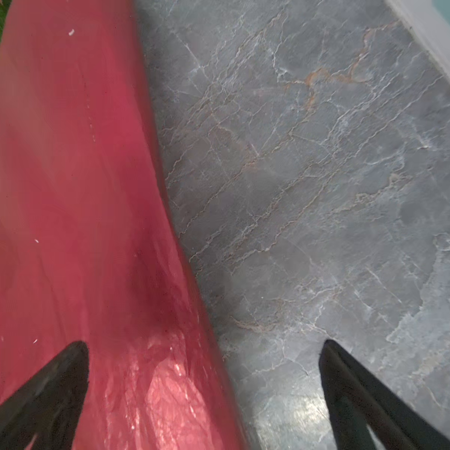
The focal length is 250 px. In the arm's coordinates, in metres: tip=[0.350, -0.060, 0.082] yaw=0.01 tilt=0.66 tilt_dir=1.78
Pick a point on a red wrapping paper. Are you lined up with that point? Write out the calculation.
Red wrapping paper: pixel (15, 252)
Where the gripper would land if lowered straight down: (210, 336)
Gap right in the picture ≈ -0.124 m
Gap up in the picture ≈ 0.040 m
Picture right, in the arm's axes = (cos(yaw), sin(yaw)) = (cos(0.01), sin(0.01)) = (1.000, 0.010)
Picture up, in the arm's axes = (-sin(yaw), cos(yaw)) = (-0.010, 1.000)
Move = gap right * picture right + gap up * picture up = -0.124 * (1.000, 0.010) + 0.040 * (-0.010, 1.000) = (-0.124, 0.039) m
New position = tip + move = (0.350, -0.060) + (-0.124, 0.039) = (0.226, -0.021) m
Length of the move = sqrt((-0.124)^2 + 0.039^2) = 0.130 m
Lined up (within 0.02 m)? 0.130 >= 0.02, so no
